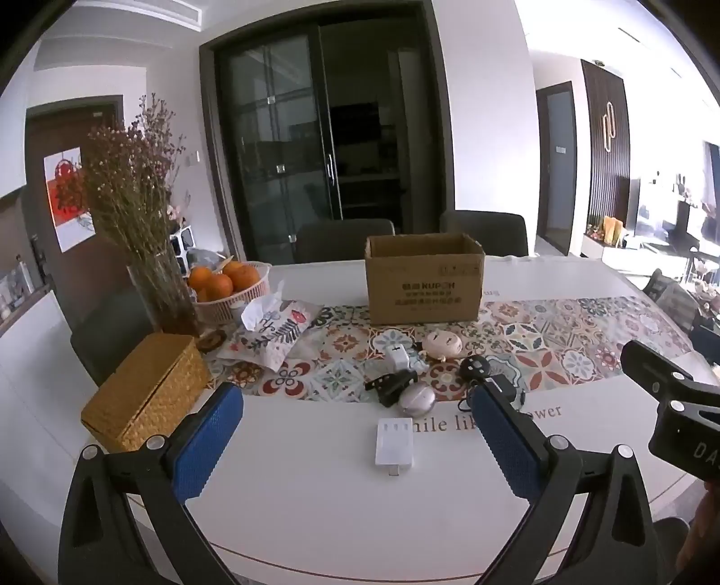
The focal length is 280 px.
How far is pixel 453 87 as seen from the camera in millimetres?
1161

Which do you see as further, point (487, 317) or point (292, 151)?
point (292, 151)

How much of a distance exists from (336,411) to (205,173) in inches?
75.38

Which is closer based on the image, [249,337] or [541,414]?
[541,414]

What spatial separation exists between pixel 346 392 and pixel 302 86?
1.815 m

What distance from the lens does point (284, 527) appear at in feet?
0.804

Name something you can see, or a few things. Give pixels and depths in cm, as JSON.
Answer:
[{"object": "white flat adapter", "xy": [393, 446], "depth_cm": 32.4}, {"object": "white table", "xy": [337, 509], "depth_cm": 26.8}, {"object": "fabric tissue pouch", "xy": [274, 331], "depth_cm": 50.7}, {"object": "white plug", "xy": [398, 357], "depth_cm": 43.2}, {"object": "open cardboard box", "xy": [423, 279], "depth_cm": 51.8}, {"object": "silver round case", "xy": [417, 398], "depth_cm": 37.3}]

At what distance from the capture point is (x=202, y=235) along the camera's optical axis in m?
1.827

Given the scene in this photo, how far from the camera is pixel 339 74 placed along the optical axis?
139.9cm

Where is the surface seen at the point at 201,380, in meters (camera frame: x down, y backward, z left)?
(0.143, -0.458, 0.298)

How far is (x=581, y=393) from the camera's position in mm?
341

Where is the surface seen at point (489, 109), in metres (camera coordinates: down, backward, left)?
(-1.168, -1.196, -0.787)

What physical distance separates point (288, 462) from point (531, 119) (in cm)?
199.4

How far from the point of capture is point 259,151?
1.593 metres

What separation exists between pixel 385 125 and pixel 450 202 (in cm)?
71.4

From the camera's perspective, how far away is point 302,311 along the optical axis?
1.907 ft

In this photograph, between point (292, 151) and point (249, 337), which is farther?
point (292, 151)

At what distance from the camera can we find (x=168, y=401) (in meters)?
0.360
